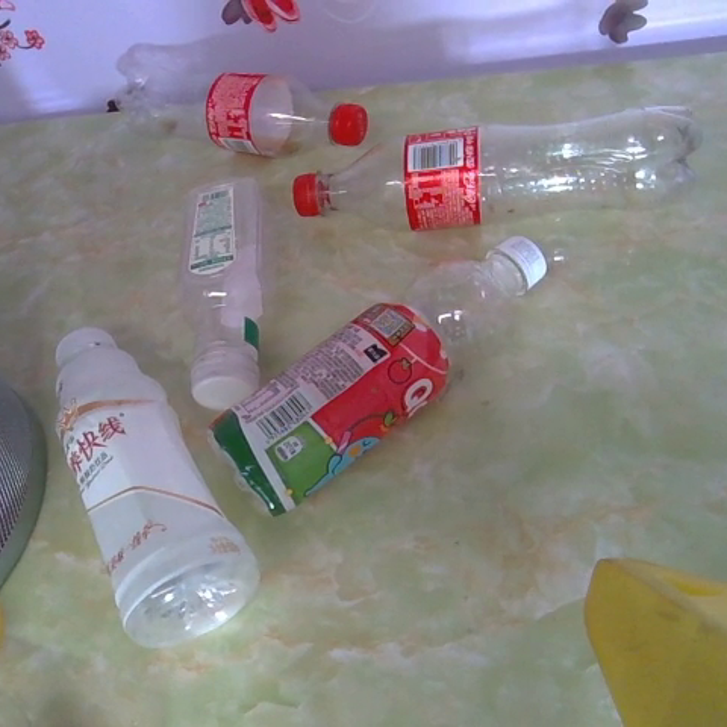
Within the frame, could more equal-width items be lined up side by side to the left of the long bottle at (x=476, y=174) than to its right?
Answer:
Yes.
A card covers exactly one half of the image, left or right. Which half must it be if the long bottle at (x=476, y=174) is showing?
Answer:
Left.
